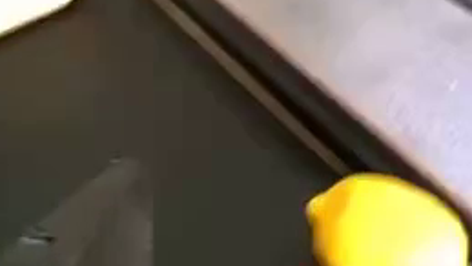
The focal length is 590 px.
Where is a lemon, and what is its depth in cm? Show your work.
Location: (390, 237)
Opposite edges: (317, 256), (458, 219)
Apparent size = √((458 − 317)² + (256 − 219)²) = 146 px
Actual size ≈ 6.3 cm
Distance from the camera = focal length × actual size ÷ apparent size = 590 × 6.3 ÷ 146 = 25.5 cm
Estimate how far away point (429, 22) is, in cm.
180.7
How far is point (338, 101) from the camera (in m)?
0.335
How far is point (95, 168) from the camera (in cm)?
31.8
